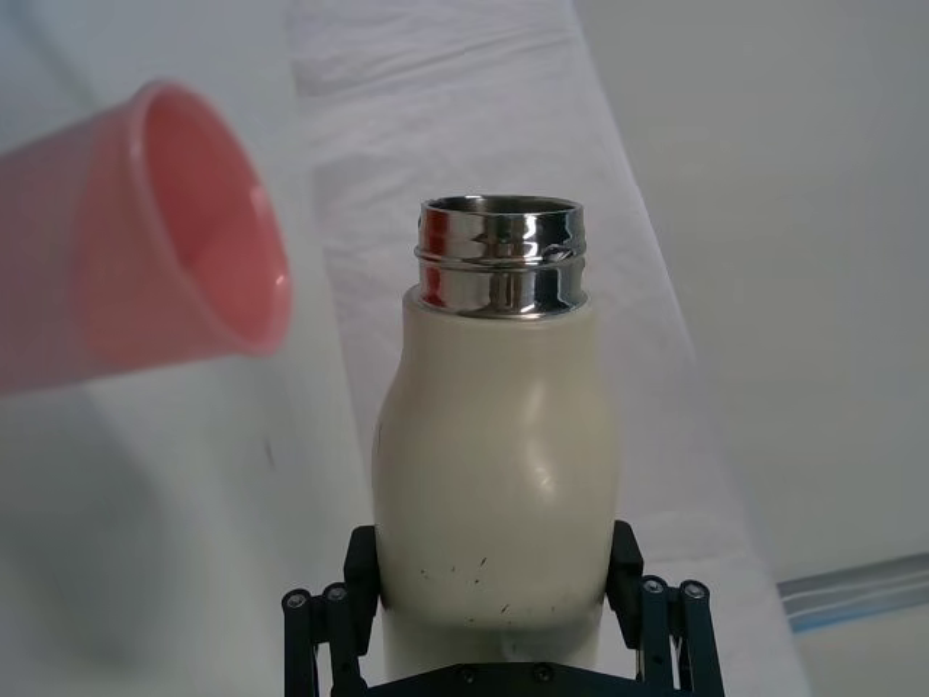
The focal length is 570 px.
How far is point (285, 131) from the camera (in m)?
0.50
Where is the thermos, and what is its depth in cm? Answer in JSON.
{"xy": [497, 465], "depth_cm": 13.0}
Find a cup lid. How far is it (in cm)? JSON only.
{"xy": [138, 231], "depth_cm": 11.2}
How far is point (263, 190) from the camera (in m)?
0.17
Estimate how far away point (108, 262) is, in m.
0.12
